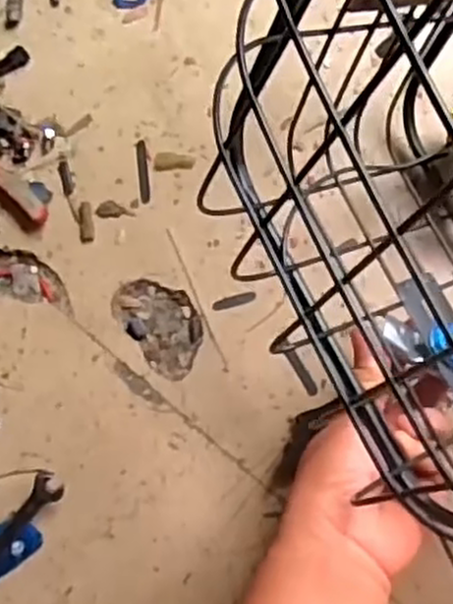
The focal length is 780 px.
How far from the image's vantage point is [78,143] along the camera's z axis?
0.552 meters

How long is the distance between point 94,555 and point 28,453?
3.17 inches

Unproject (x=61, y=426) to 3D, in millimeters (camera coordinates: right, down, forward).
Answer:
(-109, 83, 521)

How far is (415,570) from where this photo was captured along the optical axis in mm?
469

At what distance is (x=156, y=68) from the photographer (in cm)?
54.8

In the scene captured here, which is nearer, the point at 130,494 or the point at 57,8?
the point at 130,494

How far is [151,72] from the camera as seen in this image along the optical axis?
54.9 cm

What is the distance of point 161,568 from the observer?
1.616ft

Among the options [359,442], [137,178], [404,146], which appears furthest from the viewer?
[137,178]

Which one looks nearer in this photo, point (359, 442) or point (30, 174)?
point (359, 442)

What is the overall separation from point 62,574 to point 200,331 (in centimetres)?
18.0

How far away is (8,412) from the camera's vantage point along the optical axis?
1.733 feet

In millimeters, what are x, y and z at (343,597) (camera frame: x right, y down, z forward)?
(54, 137, 356)

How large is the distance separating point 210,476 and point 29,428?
126 millimetres

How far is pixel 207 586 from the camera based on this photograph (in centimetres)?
49.0

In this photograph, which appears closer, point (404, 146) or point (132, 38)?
point (404, 146)

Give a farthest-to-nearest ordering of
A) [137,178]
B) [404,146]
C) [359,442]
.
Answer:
[137,178], [404,146], [359,442]

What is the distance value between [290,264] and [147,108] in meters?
0.194

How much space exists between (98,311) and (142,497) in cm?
12.7

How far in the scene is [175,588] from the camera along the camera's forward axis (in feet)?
1.607

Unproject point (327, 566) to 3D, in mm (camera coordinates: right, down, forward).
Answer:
(48, 125, 366)

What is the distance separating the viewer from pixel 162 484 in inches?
20.01

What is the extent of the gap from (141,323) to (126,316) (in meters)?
0.013
